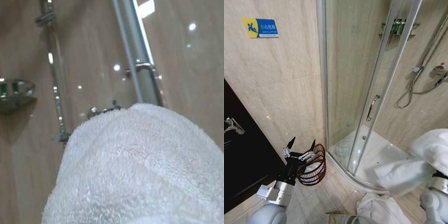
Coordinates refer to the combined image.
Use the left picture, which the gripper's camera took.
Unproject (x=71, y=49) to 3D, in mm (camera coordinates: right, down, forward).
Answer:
(-228, -264, 1029)

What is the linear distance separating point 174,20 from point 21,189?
103.9cm

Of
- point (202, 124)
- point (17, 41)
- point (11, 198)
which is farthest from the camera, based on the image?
point (17, 41)

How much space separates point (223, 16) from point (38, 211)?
1140 mm

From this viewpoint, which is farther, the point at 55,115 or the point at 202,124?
the point at 55,115

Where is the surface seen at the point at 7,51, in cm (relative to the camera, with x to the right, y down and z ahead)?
(-66.6, -29.1, 116.5)

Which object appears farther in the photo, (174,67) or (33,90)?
(33,90)

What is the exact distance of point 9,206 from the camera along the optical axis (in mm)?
958

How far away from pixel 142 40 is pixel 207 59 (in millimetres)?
457

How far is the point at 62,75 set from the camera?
40.20 inches

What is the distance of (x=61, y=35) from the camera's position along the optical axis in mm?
1060

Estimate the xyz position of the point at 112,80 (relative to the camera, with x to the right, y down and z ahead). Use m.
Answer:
(0.002, -0.120, 0.930)

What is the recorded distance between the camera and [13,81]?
0.97 m

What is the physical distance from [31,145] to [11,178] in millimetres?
178

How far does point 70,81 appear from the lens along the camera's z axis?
100.5cm

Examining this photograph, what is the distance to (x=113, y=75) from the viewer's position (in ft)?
3.06

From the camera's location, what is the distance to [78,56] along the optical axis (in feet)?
3.31

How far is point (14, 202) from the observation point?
0.99m

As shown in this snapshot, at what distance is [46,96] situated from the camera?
3.405ft

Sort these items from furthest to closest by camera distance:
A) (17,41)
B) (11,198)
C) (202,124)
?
(17,41)
(11,198)
(202,124)

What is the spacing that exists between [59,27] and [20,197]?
75.3 cm

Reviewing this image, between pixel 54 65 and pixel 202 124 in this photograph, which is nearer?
pixel 202 124

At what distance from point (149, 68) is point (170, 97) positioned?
39.5 cm
